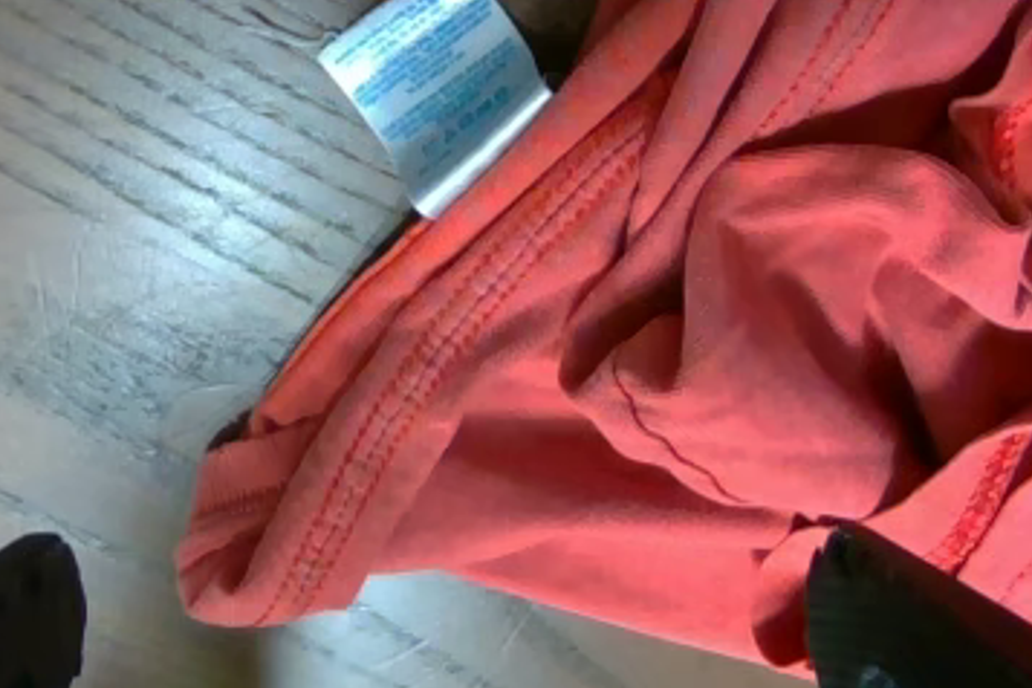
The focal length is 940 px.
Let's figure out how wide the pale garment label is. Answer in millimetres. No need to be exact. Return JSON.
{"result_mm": 32}
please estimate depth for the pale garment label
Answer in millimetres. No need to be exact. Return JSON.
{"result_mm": 171}
